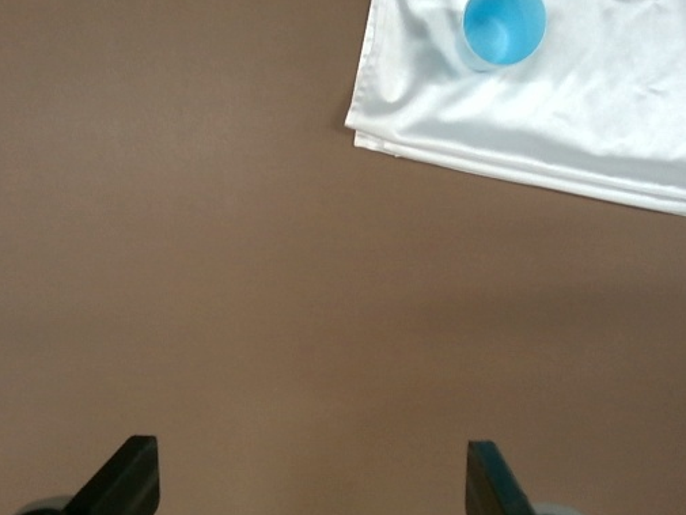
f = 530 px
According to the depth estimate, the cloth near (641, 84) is five hundred fifty-five millimetres from the camera.
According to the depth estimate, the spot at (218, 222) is five hundred ninety-one millimetres from the camera.
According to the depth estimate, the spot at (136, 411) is six hundred thirty-two millimetres from the camera.
